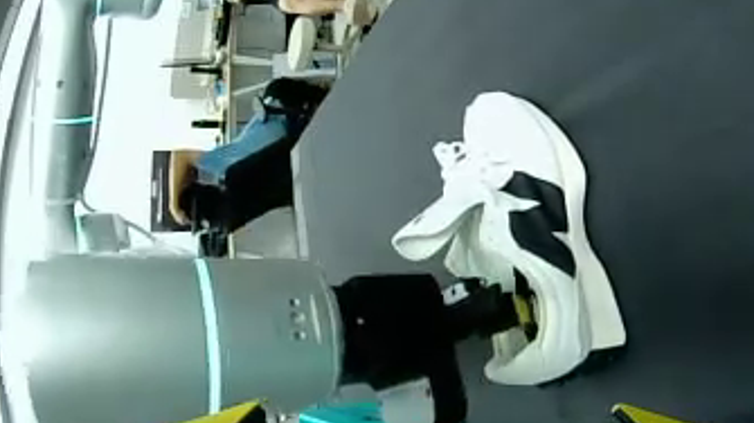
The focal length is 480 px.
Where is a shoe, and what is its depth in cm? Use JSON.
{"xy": [505, 217], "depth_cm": 39.4}
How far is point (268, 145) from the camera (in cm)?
221.6
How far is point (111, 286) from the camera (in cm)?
19.4
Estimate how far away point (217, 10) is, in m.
3.166
